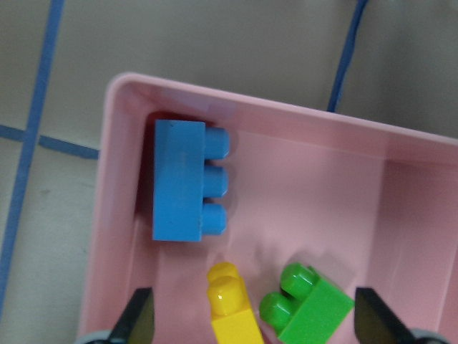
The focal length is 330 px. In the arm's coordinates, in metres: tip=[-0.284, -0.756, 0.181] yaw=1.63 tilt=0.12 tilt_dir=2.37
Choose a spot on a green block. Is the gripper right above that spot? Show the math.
Green block: at (304, 314)
Going straight down, the gripper lands at: (228, 225)
Gap right in the picture ≈ 0.067 m
Gap up in the picture ≈ -0.082 m
Picture right, in the arm's axes = (cos(yaw), sin(yaw)) = (cos(1.63), sin(1.63)) = (-0.059, 0.998)
Picture up, in the arm's axes = (-sin(yaw), cos(yaw)) = (-0.998, -0.059)
Move = gap right · picture right + gap up · picture up = 0.067 · (-0.059, 0.998) + (-0.082) · (-0.998, -0.059) = (0.078, 0.072) m
Target = tip + move = (-0.284, -0.756) + (0.078, 0.072) = (-0.206, -0.684) m
Distance to move = √(0.078² + 0.072²) = 0.106 m
Lined up (within 0.02 m)? 0.106 ≥ 0.02, so no
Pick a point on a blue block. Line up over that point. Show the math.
Blue block: at (184, 143)
Going straight down, the gripper lands at: (228, 225)
Gap right in the picture ≈ -0.039 m
Gap up in the picture ≈ 0.080 m
Picture right, in the arm's axes = (cos(yaw), sin(yaw)) = (cos(1.63), sin(1.63)) = (-0.059, 0.998)
Picture up, in the arm's axes = (-sin(yaw), cos(yaw)) = (-0.998, -0.059)
Move = gap right · picture right + gap up · picture up = -0.039 · (-0.059, 0.998) + 0.080 · (-0.998, -0.059) = (-0.078, -0.044) m
Target = tip + move = (-0.284, -0.756) + (-0.078, -0.044) = (-0.362, -0.800) m
Distance to move = √((-0.078)² + (-0.044)²) = 0.090 m
Lined up to begin with (within 0.02 m)? 0.090 ≥ 0.02, so no
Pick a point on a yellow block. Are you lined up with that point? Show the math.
Yellow block: at (234, 324)
Going straight down, the gripper lands at: (228, 225)
Gap right in the picture ≈ -0.003 m
Gap up in the picture ≈ -0.065 m
Picture right, in the arm's axes = (cos(yaw), sin(yaw)) = (cos(1.63), sin(1.63)) = (-0.059, 0.998)
Picture up, in the arm's axes = (-sin(yaw), cos(yaw)) = (-0.998, -0.059)
Move = gap right · picture right + gap up · picture up = -0.003 · (-0.059, 0.998) + (-0.065) · (-0.998, -0.059) = (0.065, 0.001) m
Target = tip + move = (-0.284, -0.756) + (0.065, 0.001) = (-0.219, -0.755) m
Distance to move = √(0.065² + 0.001²) = 0.065 m
Lined up (within 0.02 m)? 0.065 ≥ 0.02, so no
